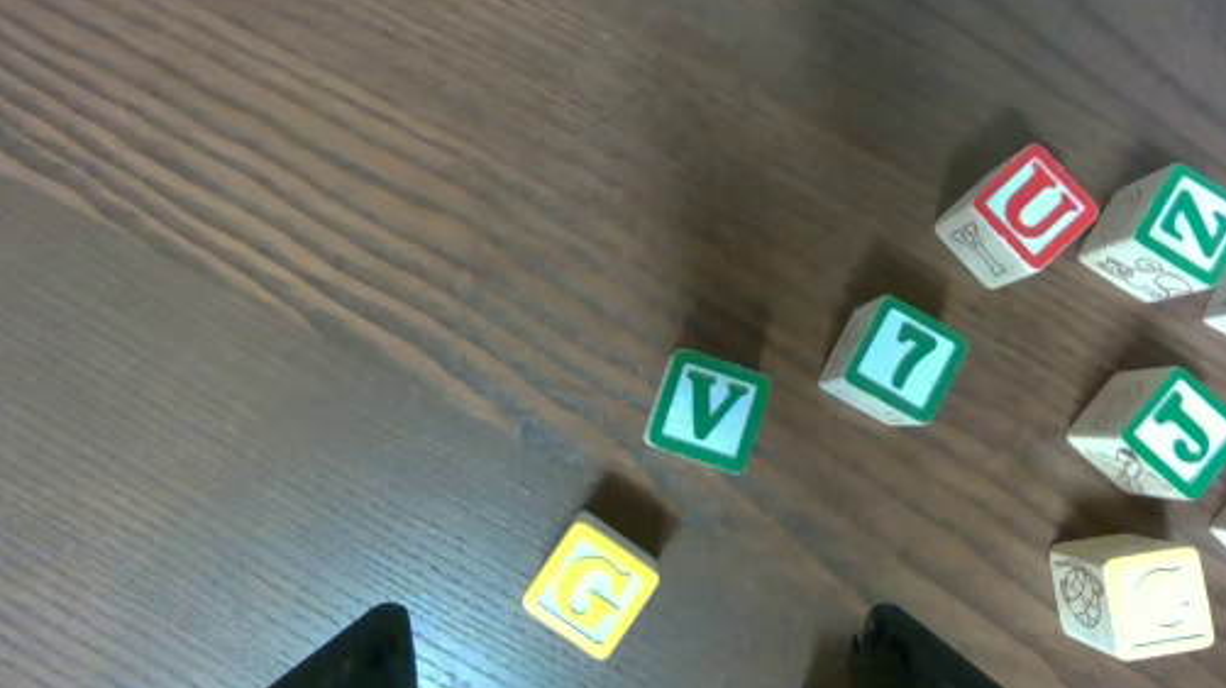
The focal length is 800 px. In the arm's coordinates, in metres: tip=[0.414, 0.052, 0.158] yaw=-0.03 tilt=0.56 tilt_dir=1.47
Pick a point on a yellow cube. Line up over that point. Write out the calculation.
Yellow cube: at (599, 579)
Going straight down, the gripper lands at: (602, 535)
Error right in the image ≈ -0.001 m
Error up in the image ≈ -0.013 m
Image right, in the arm's axes = (cos(yaw), sin(yaw)) = (cos(-0.03), sin(-0.03)) = (1.000, -0.030)
Image up, in the arm's axes = (-sin(yaw), cos(yaw)) = (0.030, 1.000)
Move = error right * image right + error up * image up = -0.001 * (1.000, -0.030) + (-0.013) * (0.030, 1.000) = (-0.001, -0.013) m
New position = tip + move = (0.414, 0.052) + (-0.001, -0.013) = (0.413, 0.039) m
Distance to move = sqrt((-0.001)^2 + (-0.013)^2) = 0.013 m
Lined up to begin with (within 0.02 m)? 0.013 < 0.02, so yes
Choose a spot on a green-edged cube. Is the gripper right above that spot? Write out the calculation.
Green-edged cube: at (711, 398)
Going straight down, the gripper lands at: (602, 535)
Error right in the image ≈ 0.031 m
Error up in the image ≈ 0.040 m
Image right, in the arm's axes = (cos(yaw), sin(yaw)) = (cos(-0.03), sin(-0.03)) = (1.000, -0.030)
Image up, in the arm's axes = (-sin(yaw), cos(yaw)) = (0.030, 1.000)
Move = error right * image right + error up * image up = 0.031 * (1.000, -0.030) + 0.040 * (0.030, 1.000) = (0.032, 0.039) m
New position = tip + move = (0.414, 0.052) + (0.032, 0.039) = (0.446, 0.091) m
Distance to move = sqrt(0.032^2 + 0.039^2) = 0.050 m
Lined up (within 0.02 m)? 0.050 >= 0.02, so no
